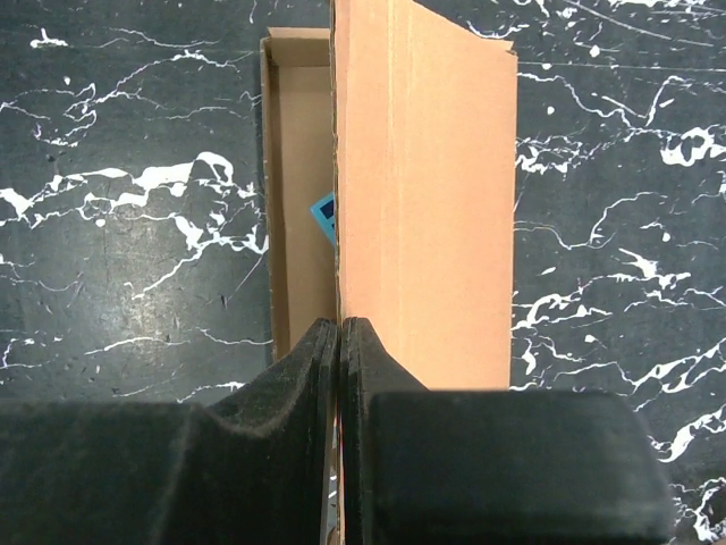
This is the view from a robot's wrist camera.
Prompt: camera to pixel (587, 125) distance pls
Response: 29 centimeters.

Prompt: How far back from the lens is pixel (65, 271)?
Response: 23 centimeters.

Prompt: Need depth of pixel (523, 95) from the camera.
Response: 28 centimeters.

Prompt: Can you tell how far pixel (49, 294) is from the camera?
Response: 23 centimeters.

Prompt: What distance is there between pixel (332, 282) and pixel (65, 271)?
Response: 14 centimeters.

Prompt: What's the range from the camera to pixel (332, 282)?
Response: 26 centimeters.

Prompt: So how far away from us is pixel (440, 341) in this picture?
Response: 21 centimeters.

Prompt: Tell me the distance from the camera to pixel (100, 182).
Response: 23 centimeters.

